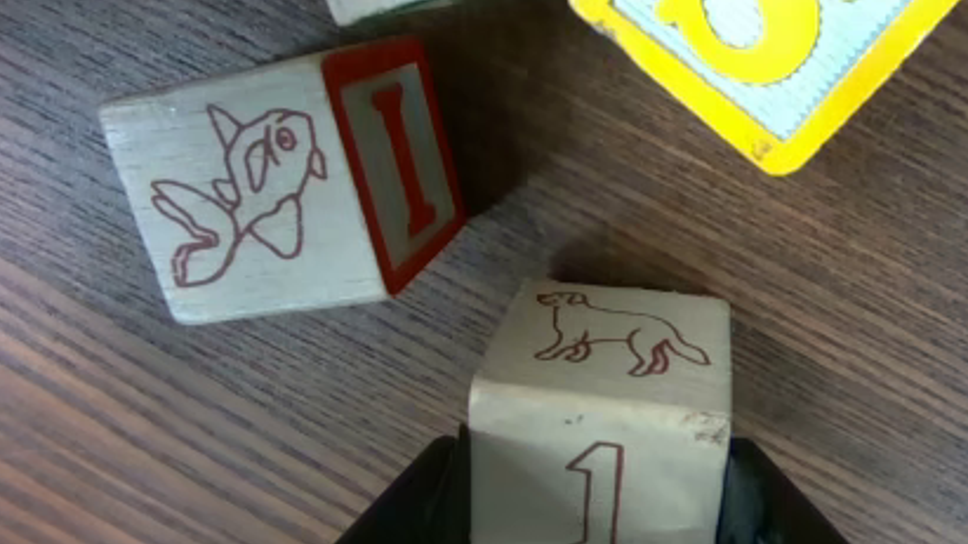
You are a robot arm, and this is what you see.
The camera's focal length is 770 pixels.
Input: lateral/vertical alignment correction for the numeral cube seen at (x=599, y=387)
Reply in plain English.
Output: Aligning the claw with the numeral cube seen at (x=599, y=387) in the end effector's frame takes 1 mm to the right and 13 mm up.
